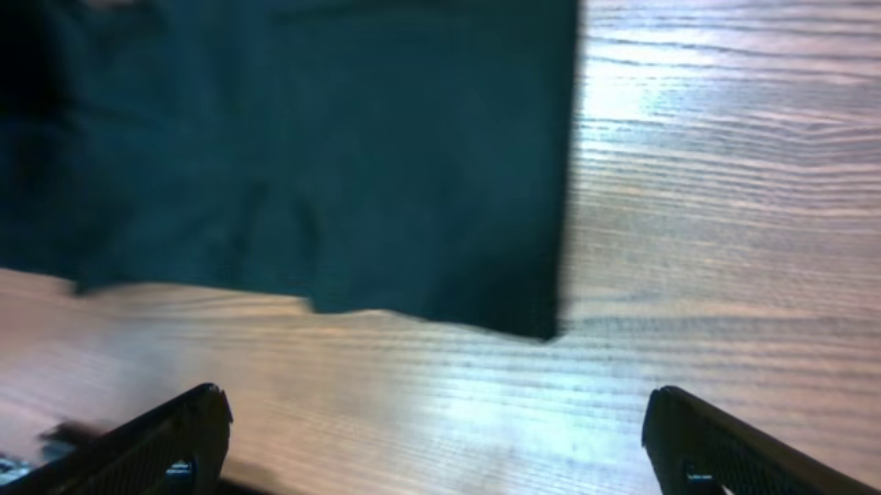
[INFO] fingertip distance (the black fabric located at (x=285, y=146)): 23.7 centimeters.
